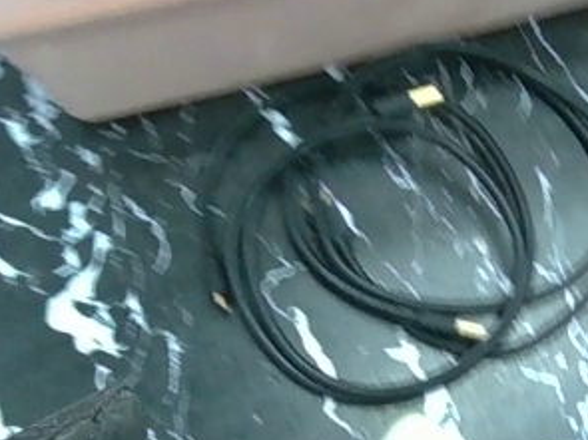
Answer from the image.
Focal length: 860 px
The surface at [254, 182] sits 15.9 in from the camera.
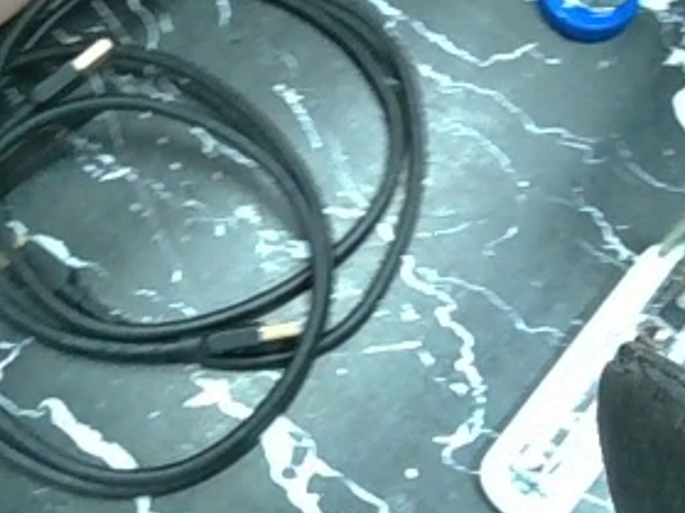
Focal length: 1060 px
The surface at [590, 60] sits 15.1 in from the camera.
